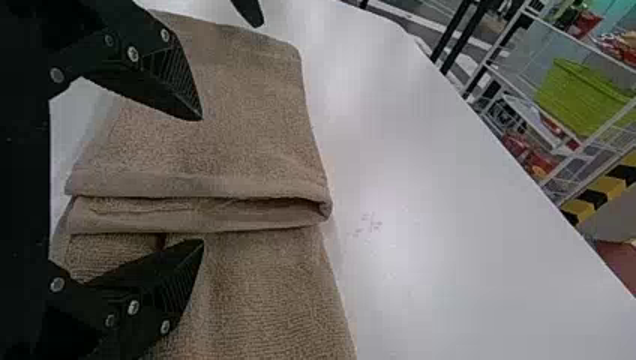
Depth comparison of point (5, 161) and point (297, 290): the farther is point (297, 290).
Depth comparison of point (162, 305) and point (246, 53): the farther is point (246, 53).
Depth comparison of point (266, 158) and point (611, 146): the farther is point (611, 146).
Point (315, 99) has a depth from the camera of 39.1 cm.
The direct distance between point (5, 161) and point (162, 305) works out to 7.9 cm.
distance from point (297, 290) to point (266, 158) is roughly 10.2 cm
Straight-line distance, point (246, 53) to point (611, 146): 160.0 cm.
